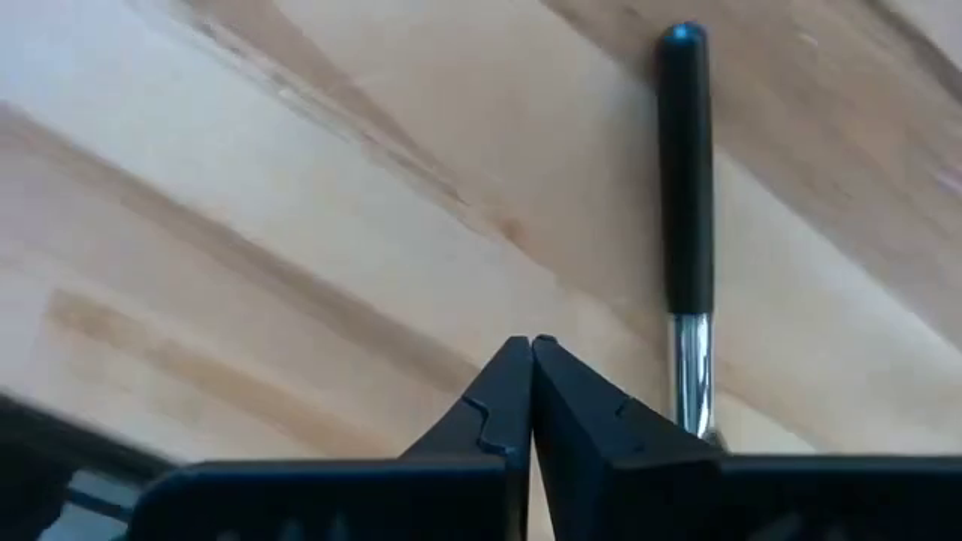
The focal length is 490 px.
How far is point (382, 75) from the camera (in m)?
0.11
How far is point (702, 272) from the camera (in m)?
0.12
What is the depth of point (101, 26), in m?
0.10
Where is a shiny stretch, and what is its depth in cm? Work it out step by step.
Pixel: (689, 325)
Edge pixels: (669, 377), (713, 376)
Size in pixels = sqrt((713 - 669)^2 + (377 - 376)^2) = 44 px
Physical size ≈ 1.2 cm
Depth = focal length * physical size / size in pixels = 490 * 1.2 / 44 = 13.4 cm
